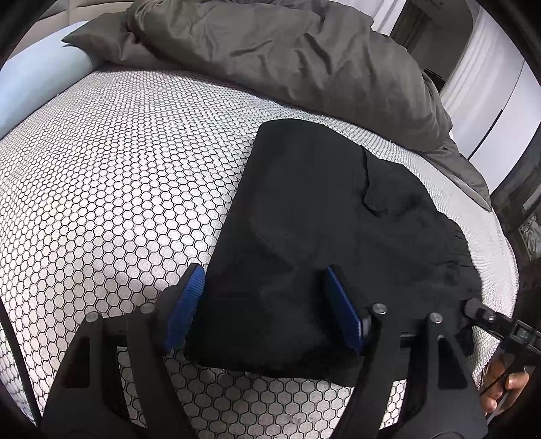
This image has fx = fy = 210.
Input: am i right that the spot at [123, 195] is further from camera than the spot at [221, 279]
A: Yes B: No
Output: A
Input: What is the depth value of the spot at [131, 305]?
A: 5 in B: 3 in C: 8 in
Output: A
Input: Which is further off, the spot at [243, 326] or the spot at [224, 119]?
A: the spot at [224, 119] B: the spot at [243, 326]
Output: A
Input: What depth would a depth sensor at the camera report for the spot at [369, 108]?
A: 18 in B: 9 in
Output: A
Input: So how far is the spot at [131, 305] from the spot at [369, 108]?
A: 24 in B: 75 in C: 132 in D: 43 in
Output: A
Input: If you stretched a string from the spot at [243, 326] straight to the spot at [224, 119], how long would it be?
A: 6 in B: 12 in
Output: B
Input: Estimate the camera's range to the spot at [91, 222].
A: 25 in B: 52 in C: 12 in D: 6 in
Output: D
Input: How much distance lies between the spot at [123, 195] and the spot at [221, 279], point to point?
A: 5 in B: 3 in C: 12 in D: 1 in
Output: A
